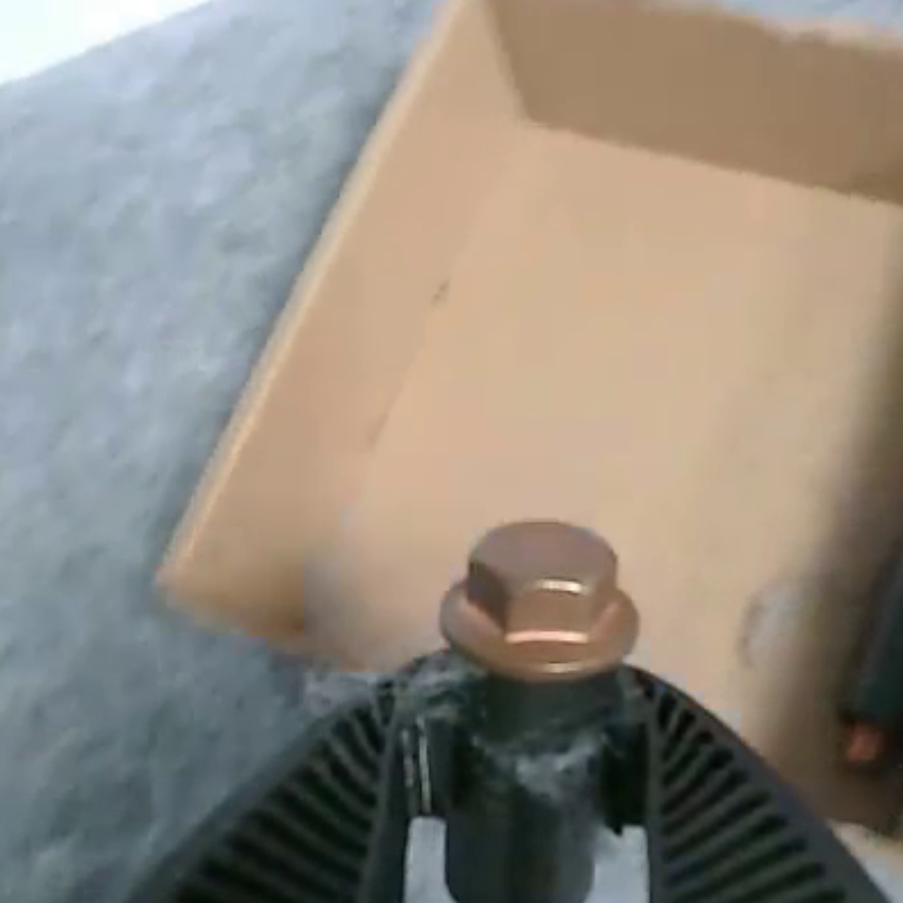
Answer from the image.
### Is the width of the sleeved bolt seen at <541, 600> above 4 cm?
no

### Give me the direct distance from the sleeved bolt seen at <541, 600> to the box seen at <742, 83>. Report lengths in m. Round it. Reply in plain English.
The straight-line distance between the sleeved bolt seen at <541, 600> and the box seen at <742, 83> is 0.18 m.

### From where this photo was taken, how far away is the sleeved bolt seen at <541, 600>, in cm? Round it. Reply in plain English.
The sleeved bolt seen at <541, 600> is at a depth of 10 cm.

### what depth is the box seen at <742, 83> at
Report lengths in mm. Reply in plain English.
Seen from the camera, the box seen at <742, 83> lies at a depth of 238 mm.

